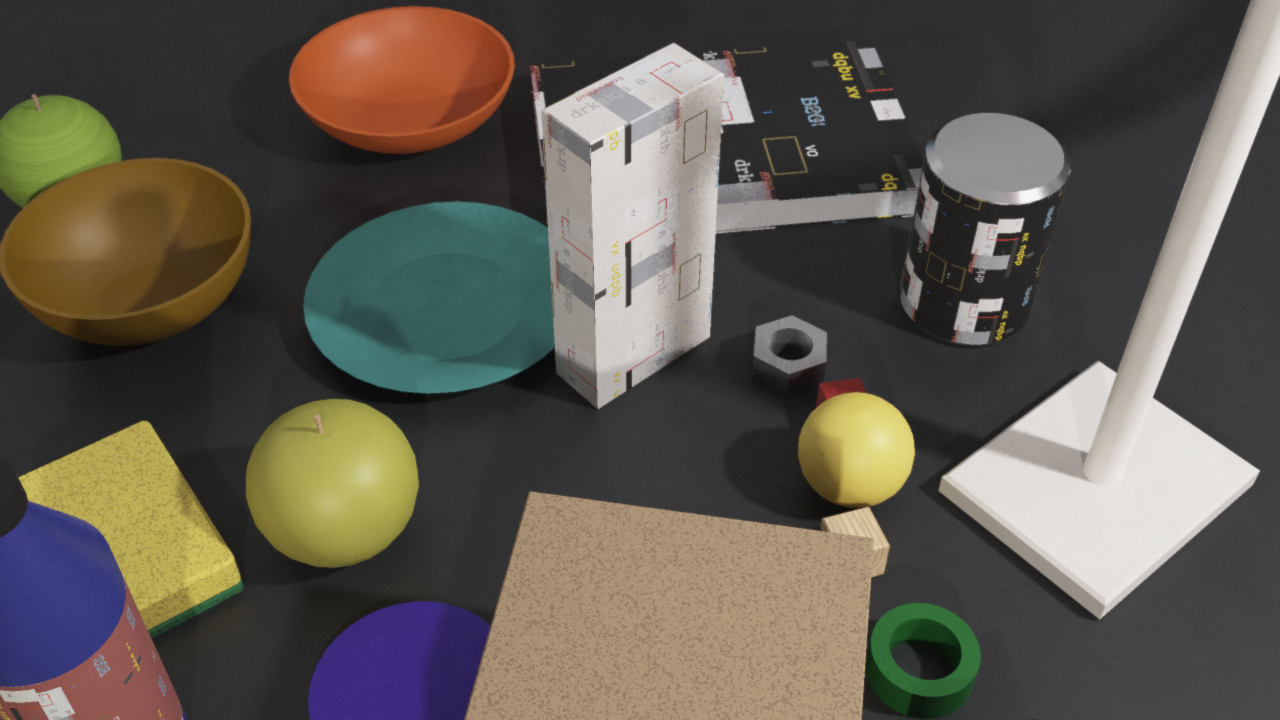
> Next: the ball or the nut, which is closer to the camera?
the ball
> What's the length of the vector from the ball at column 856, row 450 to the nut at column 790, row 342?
12.0 centimetres
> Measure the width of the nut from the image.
3.8 centimetres
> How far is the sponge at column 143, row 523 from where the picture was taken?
66.9 centimetres
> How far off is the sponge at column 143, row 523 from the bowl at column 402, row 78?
39.8 centimetres
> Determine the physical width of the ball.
5.5 centimetres
